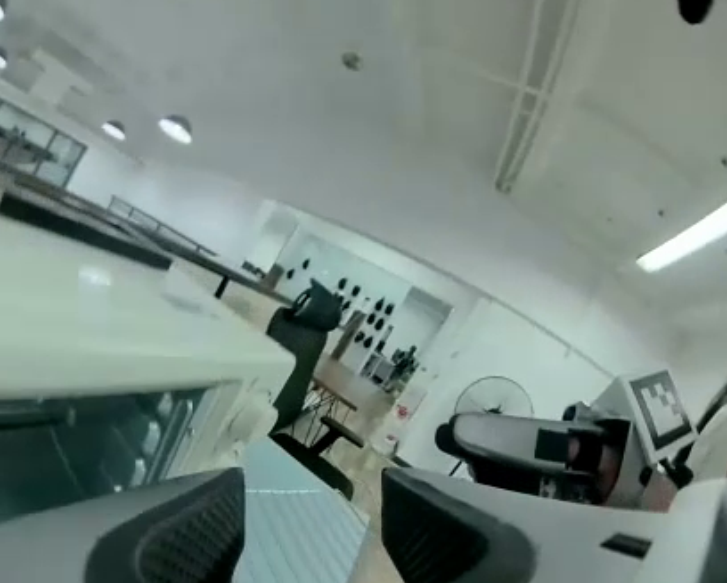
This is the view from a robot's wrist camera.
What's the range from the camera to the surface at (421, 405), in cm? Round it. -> 309
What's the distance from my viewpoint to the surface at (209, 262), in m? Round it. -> 0.89
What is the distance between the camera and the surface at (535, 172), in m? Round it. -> 2.76
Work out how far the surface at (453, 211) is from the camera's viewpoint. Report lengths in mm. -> 3298
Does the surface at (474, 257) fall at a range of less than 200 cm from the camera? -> No.
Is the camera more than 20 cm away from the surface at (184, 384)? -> No.
